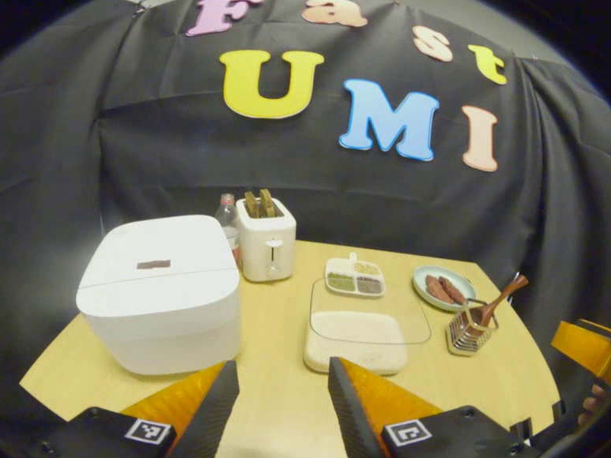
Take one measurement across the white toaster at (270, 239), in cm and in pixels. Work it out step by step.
Physical size ≈ 13.4 cm
Opposite edges: (240, 241), (294, 238)
Size in the image = √((294 - 240)² + (241 - 238)²) = 54 px
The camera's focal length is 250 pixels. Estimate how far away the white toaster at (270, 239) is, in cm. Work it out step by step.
Depth = focal length · physical size / size in the image = 250 · 13.4 / 54 = 62.0 cm
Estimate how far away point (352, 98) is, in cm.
67.8
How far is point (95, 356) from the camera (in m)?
0.37
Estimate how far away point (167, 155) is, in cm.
81.0
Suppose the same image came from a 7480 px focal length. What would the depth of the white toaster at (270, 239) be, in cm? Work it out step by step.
Depth = focal length · physical size / size in the image = 7480 · 13.4 / 54 = 1856.1 cm
